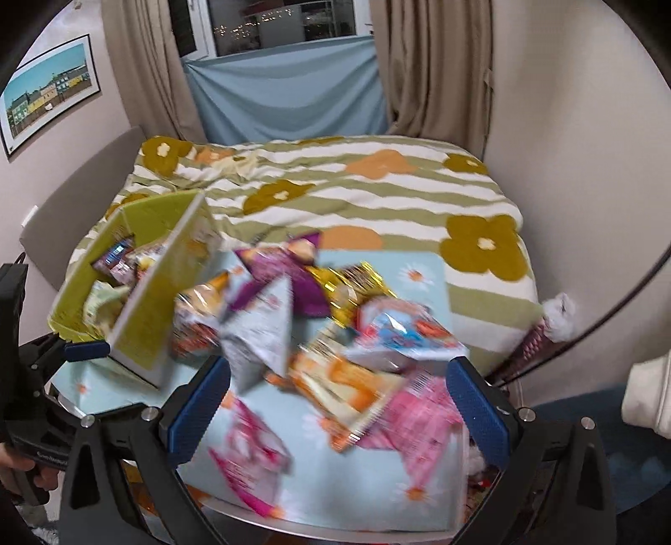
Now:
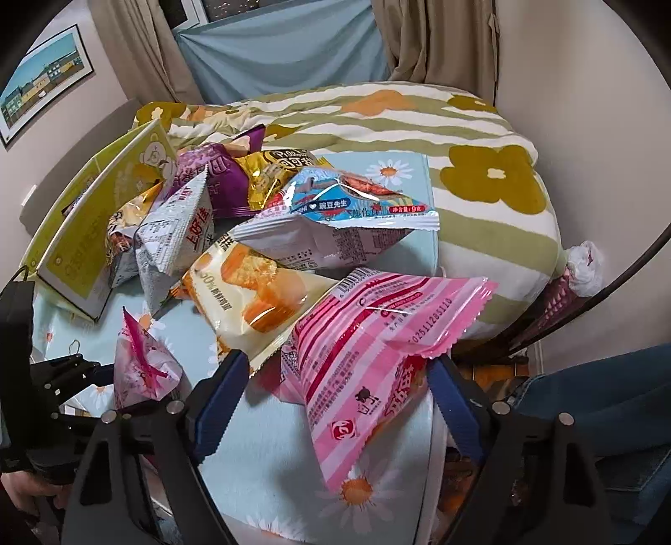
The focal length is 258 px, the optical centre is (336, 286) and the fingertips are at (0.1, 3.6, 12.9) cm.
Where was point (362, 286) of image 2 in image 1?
[428, 389]
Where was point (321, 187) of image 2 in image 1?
[400, 327]
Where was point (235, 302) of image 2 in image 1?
[344, 396]
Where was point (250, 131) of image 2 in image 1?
[308, 235]
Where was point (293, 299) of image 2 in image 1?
[380, 391]
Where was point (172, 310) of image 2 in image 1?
[259, 390]
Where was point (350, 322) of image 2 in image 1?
[425, 408]
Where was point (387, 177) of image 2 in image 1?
[415, 281]
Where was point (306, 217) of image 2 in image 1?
[398, 351]
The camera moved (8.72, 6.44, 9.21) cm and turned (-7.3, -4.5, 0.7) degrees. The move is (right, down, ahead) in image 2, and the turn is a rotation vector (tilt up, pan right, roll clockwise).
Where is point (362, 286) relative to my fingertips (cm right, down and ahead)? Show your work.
In image 1: (428, 389)
Lens distortion: too large to triangulate
Estimated depth ≈ 12.2 cm
Right of the camera = (x - centre x) * depth / focal length = (362 - 336) * 12.2 / 258 = 1.2 cm
Down from the camera = (y - centre y) * depth / focal length = (286 - 286) * 12.2 / 258 = 0.0 cm
From the fingertips = (right, down, depth) - fingertips = (1.2, 0.0, 12.2) - (0.1, 3.6, 12.9) = (1.1, -3.6, -0.7) cm
Between the fingers? no
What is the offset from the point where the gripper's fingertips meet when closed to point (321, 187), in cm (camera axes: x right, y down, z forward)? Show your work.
In image 1: (400, 327)
Lens distortion: too large to triangulate
Estimated depth ≈ 13.5 cm
Right of the camera ≈ -0.8 cm
Down from the camera ≈ -5.5 cm
From the fingertips = (right, down, depth) - fingertips = (-0.8, -5.5, 13.5) - (0.1, 3.6, 12.9) = (-0.9, -9.1, 0.6) cm
Between the fingers? no
